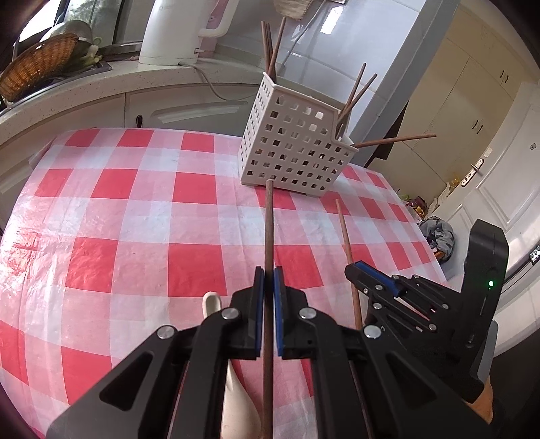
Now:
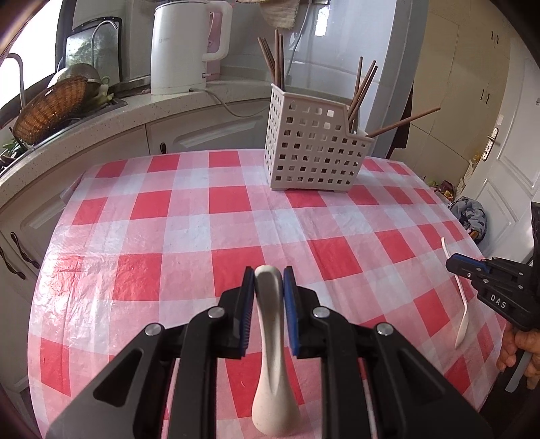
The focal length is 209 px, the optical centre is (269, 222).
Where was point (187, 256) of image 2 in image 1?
[143, 246]
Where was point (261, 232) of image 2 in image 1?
[223, 230]
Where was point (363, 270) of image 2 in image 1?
[324, 284]
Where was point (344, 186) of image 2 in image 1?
[318, 191]
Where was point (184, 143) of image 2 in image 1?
[161, 118]
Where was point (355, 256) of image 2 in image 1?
[318, 268]
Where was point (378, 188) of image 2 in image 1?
[352, 198]
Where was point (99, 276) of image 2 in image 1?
[54, 258]
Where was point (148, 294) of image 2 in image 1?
[101, 285]
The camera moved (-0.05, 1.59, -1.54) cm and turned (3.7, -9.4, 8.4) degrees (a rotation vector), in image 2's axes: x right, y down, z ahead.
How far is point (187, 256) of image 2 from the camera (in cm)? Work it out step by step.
Same point in image 1: (143, 246)
Lens distortion: too large to triangulate
Depth by eye ≈ 21.1 cm
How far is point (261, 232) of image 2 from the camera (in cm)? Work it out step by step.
Same point in image 1: (223, 230)
Lens distortion: small
With the camera's turn undone = (223, 230) rotated by (-3.7, 9.4, -8.4) degrees = (260, 247)
Shift in y = 247 − 232 = 15 px
Pixels from centre = 247 − 222 = 25 px
Depth = (focal length × move down − pixels from centre × move ahead) ÷ shift = (209 × 1.59 − 25 × (-1.54)) ÷ 15 = (332.31 − (-38.5)) ÷ 15 = 370.81 ÷ 15 = 24.7 cm
